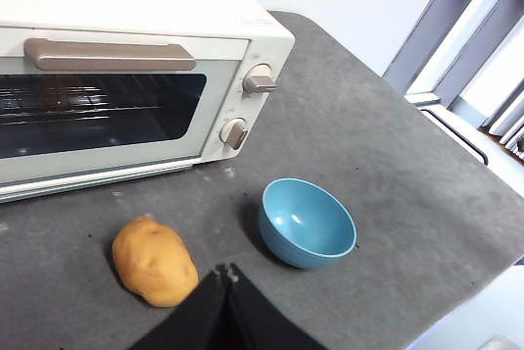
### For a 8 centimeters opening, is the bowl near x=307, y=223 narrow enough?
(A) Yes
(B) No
(B)

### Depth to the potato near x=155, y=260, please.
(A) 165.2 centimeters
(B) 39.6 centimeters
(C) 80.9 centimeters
(B)

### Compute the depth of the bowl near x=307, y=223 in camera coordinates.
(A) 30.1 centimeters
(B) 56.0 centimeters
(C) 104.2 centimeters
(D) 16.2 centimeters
(B)

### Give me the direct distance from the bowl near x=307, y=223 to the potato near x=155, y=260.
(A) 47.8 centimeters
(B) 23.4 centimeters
(B)

